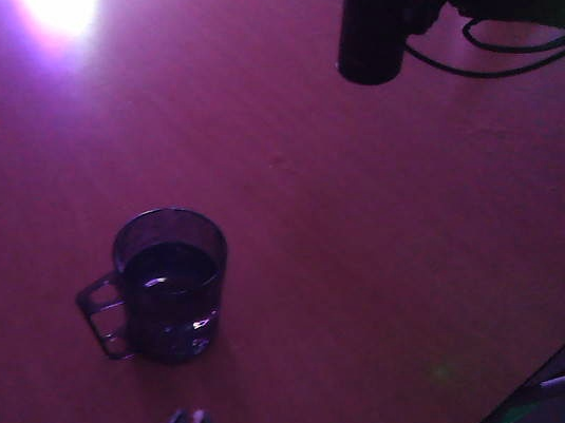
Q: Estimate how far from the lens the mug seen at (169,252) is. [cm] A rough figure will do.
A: 35 cm
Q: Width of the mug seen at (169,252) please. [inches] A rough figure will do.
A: 3 in
